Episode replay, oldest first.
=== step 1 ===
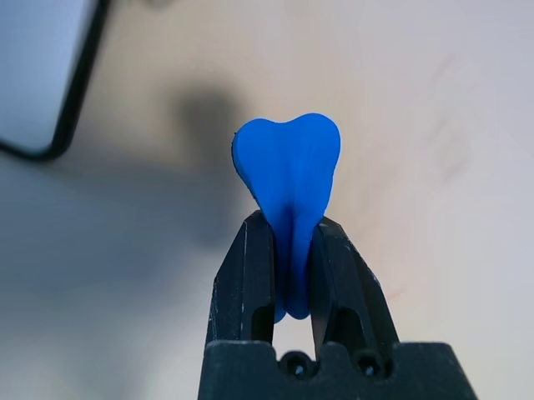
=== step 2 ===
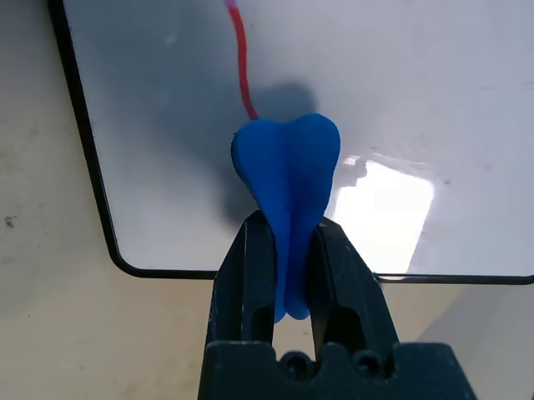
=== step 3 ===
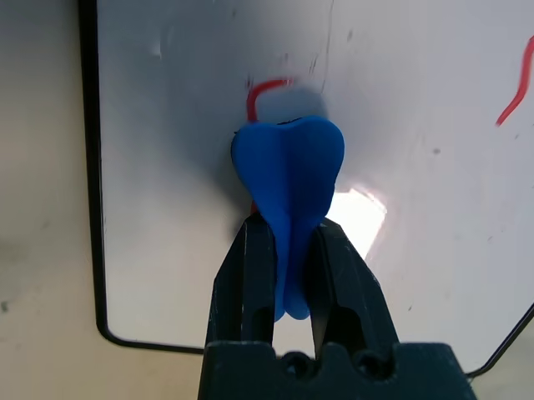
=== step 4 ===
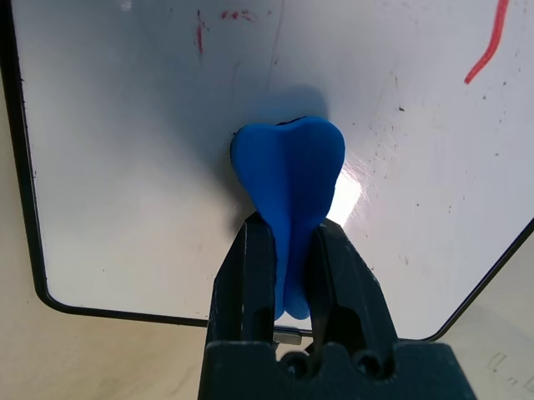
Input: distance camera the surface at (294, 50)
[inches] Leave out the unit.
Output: 4.1
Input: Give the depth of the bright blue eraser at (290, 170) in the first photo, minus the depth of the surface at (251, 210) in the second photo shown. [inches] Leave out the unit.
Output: -1.8
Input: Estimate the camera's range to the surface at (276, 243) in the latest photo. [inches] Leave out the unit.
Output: 4.3
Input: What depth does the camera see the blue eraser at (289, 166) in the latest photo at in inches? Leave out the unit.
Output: 4.1
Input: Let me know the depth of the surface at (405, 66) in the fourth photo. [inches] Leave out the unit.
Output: 4.3
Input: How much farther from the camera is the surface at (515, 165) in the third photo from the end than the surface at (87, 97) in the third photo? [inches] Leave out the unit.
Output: 1.0
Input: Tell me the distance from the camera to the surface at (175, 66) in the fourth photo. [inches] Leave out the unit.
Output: 4.0
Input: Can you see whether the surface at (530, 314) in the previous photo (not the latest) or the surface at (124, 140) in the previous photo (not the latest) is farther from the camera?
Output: surface at (530, 314) in the previous photo (not the latest)
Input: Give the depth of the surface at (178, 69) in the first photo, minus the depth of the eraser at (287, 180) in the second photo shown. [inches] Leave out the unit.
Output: 1.1
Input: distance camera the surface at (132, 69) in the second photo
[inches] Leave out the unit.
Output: 4.6
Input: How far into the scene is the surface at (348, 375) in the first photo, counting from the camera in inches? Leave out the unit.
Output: 2.3
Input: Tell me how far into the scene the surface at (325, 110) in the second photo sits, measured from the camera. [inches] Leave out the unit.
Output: 4.9
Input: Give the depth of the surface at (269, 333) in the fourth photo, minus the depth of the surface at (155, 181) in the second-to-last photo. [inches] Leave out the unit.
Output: -1.8
